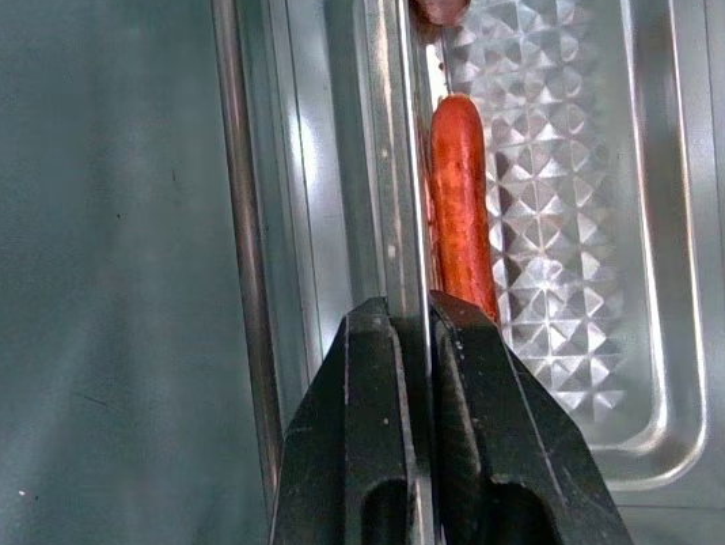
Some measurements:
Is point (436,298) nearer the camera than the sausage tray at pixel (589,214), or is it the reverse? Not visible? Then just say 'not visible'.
point (436,298)

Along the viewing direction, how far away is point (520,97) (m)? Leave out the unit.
0.22

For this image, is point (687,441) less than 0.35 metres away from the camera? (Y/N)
Y.

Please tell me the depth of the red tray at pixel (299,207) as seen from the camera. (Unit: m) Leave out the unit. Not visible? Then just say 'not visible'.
not visible

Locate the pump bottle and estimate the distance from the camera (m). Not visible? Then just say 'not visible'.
not visible

